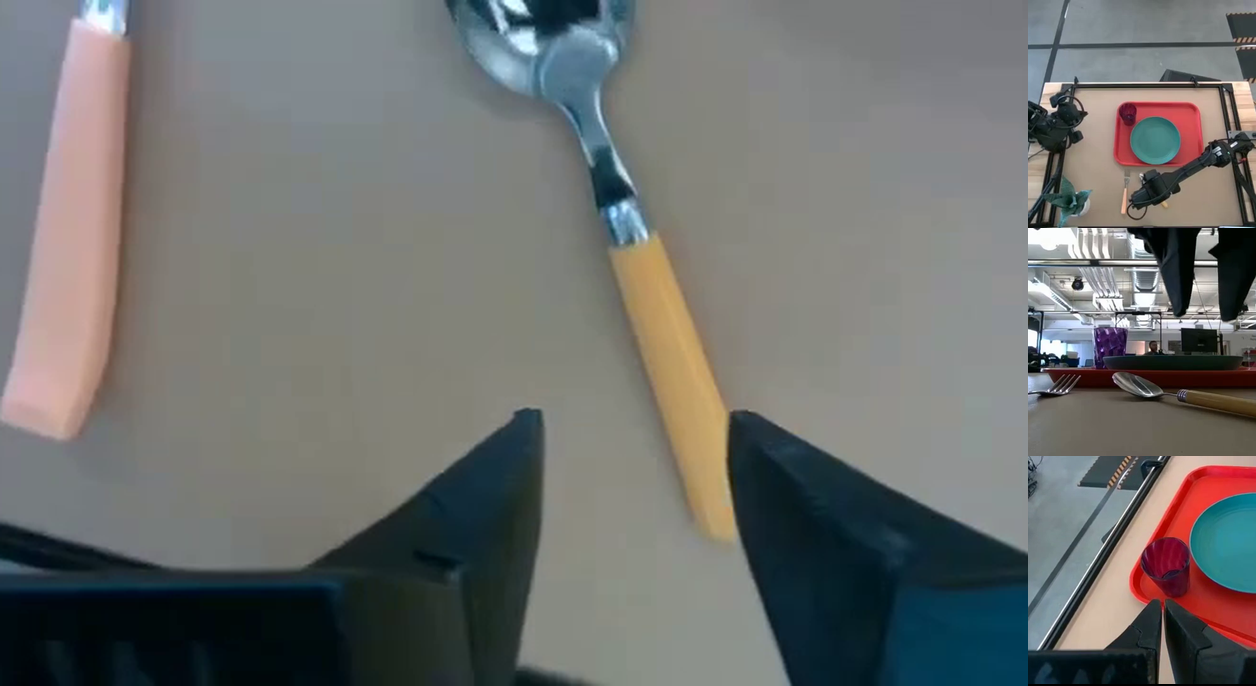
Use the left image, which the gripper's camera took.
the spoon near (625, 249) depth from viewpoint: 0.164 m
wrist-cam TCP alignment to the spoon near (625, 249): Left: 0.002 m and up: 0.021 m
